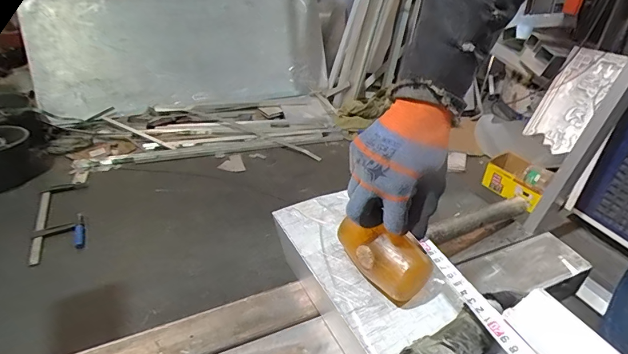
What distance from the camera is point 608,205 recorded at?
1.375 meters

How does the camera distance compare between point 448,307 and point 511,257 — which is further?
point 511,257

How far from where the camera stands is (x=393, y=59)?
237.4 cm

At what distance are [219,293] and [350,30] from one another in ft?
5.371

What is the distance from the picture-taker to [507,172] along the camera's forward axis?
5.499 ft

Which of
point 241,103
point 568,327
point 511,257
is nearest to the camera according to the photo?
point 568,327

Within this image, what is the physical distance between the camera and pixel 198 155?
2.000 metres

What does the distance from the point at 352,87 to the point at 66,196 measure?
59.27 inches

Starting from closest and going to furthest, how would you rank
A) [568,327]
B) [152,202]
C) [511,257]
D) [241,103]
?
[568,327]
[511,257]
[152,202]
[241,103]

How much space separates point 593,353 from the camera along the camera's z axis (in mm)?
324

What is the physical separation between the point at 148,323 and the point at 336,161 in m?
1.091

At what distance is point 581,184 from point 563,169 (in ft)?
0.877

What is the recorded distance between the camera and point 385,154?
38.9 cm

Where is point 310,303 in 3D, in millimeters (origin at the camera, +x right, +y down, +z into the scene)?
(-5, 157, 497)

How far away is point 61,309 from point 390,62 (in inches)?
79.71

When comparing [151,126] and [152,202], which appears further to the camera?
[151,126]

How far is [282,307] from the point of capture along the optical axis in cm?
49.0

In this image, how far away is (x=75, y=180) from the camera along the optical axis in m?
1.842

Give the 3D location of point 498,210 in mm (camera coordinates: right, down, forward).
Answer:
(273, 49, 588)

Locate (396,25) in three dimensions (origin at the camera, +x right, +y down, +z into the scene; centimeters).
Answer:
(49.6, -90.8, 238.8)

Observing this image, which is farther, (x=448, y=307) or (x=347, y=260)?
(x=347, y=260)

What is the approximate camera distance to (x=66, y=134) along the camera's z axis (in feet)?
7.069

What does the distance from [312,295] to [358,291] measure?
80 millimetres
